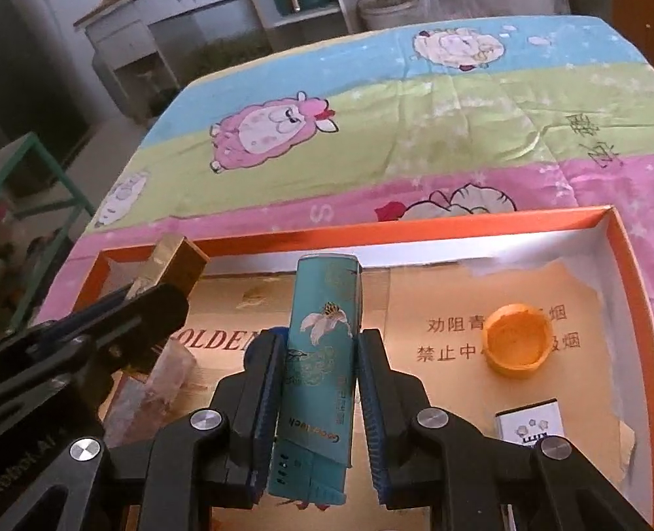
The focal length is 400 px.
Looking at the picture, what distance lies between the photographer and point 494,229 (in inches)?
6.76

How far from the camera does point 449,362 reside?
164 mm

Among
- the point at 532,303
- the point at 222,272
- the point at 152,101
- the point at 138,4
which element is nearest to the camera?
the point at 532,303

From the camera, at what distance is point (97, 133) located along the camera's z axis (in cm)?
226.8

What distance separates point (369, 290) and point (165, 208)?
0.196m

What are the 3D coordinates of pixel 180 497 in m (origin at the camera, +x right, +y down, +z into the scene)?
(-0.025, 0.041, 0.059)

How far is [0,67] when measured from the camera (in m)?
1.589

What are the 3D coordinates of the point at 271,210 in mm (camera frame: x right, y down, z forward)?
(-37, -36, 265)

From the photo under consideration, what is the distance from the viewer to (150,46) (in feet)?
4.786

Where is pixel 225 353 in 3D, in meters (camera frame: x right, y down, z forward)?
(-0.053, 0.046, 0.203)

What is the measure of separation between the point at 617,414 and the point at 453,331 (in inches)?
3.30

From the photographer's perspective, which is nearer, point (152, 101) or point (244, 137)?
point (244, 137)

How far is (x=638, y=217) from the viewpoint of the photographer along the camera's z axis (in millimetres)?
175

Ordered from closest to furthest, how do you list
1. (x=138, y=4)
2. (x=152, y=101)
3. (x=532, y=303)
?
(x=532, y=303), (x=138, y=4), (x=152, y=101)

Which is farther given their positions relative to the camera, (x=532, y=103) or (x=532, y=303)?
(x=532, y=103)

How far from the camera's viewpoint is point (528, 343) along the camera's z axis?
14.9 cm

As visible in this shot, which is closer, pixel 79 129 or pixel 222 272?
pixel 222 272

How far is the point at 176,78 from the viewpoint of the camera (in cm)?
160.3

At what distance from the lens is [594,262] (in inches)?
6.23

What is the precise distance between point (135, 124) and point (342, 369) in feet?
7.992

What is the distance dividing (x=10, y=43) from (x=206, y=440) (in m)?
2.809

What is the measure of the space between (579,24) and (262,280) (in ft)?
1.376

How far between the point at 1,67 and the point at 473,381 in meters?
2.745
